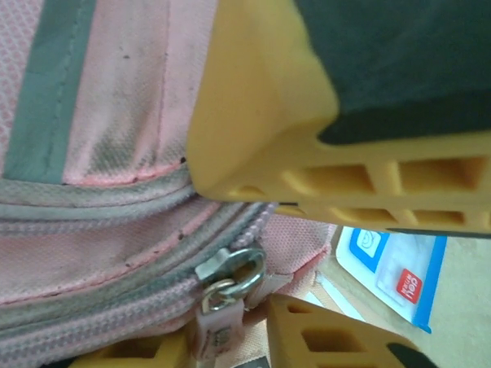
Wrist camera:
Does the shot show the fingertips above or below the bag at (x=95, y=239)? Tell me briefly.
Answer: In the shot, the fingertips are below the bag at (x=95, y=239).
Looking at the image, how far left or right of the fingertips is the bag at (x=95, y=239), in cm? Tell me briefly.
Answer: Should be 2.8 centimeters to the left.
